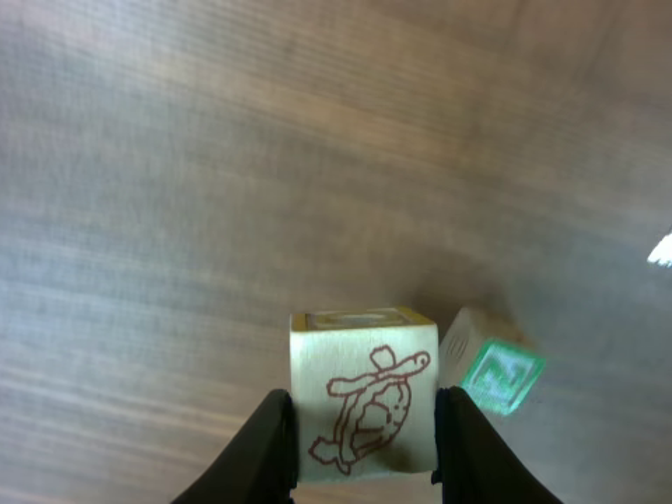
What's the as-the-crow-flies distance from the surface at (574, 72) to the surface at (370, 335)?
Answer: 145 mm
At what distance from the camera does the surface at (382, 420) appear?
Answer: 90 mm
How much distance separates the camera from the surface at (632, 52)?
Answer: 167 mm
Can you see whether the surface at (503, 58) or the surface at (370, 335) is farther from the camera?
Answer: The surface at (503, 58)
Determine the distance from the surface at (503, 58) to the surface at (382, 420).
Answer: 143 mm
